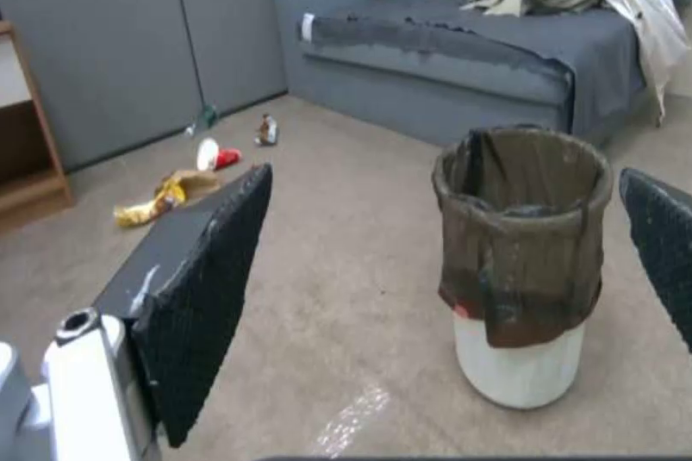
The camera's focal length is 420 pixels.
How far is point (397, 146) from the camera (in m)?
1.42
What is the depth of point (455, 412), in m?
0.62
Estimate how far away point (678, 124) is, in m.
1.33
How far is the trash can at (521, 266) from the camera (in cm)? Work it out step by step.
True span ~ 20.7 cm
Opposite edges: (443, 258), (600, 276)
Span in the image = sqrt((600 - 443)**2 + (276 - 258)**2) = 158 px
Depth = focal length * true span / span in the image = 420 * 20.7 / 158 = 55.0 cm
